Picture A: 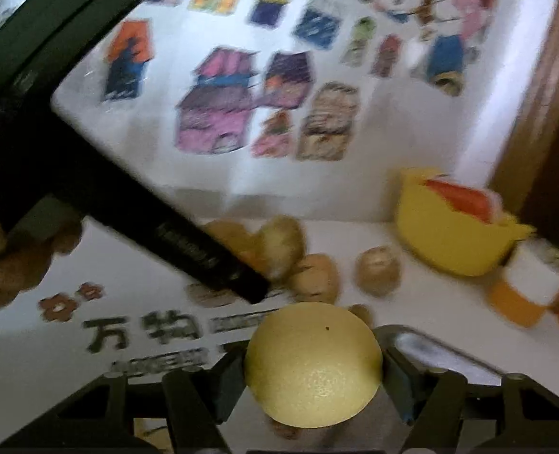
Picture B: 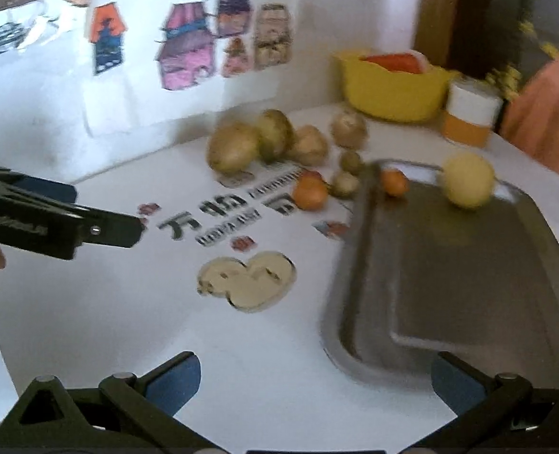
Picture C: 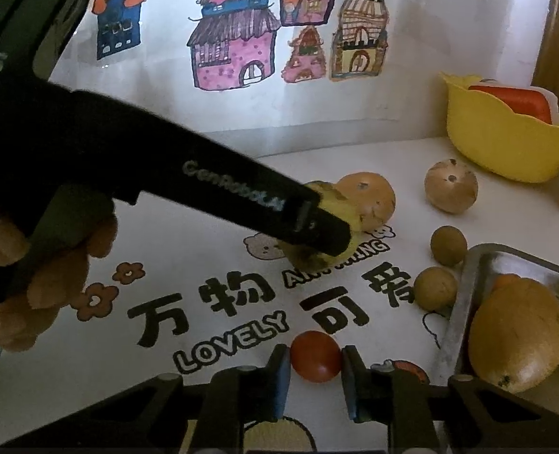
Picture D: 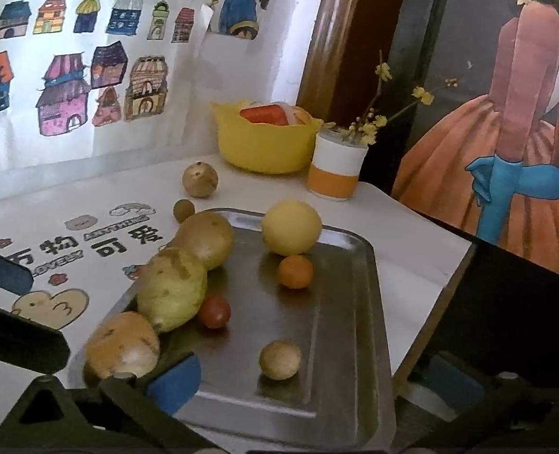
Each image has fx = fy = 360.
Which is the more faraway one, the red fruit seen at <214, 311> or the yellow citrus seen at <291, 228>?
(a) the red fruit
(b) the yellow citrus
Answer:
b
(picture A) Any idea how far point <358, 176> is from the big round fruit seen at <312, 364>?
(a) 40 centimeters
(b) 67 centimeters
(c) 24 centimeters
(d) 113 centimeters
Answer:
a
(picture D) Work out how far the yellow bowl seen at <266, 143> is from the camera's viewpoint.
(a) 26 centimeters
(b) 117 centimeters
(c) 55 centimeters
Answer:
c
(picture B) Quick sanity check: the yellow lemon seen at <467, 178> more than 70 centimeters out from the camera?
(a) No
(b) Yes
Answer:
a
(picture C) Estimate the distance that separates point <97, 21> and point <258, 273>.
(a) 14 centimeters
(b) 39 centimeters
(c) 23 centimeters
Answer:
c
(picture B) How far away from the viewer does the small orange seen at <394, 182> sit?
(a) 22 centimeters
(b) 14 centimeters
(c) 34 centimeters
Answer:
c
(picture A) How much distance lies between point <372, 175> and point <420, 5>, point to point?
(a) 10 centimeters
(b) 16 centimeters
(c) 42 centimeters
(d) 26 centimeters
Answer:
d
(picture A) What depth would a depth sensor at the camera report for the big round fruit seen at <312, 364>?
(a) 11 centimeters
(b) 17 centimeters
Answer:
a
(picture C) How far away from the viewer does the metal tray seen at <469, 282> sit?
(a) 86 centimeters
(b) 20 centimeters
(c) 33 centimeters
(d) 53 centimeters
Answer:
b
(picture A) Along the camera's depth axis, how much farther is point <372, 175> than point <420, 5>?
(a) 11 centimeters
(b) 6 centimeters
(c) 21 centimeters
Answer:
a
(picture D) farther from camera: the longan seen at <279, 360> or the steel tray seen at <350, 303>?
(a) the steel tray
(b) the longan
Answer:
a
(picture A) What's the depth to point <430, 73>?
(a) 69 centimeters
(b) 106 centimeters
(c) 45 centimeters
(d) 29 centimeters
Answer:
c
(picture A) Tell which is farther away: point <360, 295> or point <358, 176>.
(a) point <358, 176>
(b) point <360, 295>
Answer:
a
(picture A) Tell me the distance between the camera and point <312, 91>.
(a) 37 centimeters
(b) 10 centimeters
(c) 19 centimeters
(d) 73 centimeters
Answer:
a
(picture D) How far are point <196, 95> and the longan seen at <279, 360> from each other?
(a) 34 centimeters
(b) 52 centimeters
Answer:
b
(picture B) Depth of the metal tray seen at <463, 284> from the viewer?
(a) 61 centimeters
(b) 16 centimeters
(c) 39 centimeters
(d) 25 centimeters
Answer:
d
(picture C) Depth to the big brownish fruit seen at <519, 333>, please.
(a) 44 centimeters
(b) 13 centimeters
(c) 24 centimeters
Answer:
b
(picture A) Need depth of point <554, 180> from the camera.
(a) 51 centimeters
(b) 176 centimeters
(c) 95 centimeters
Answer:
a
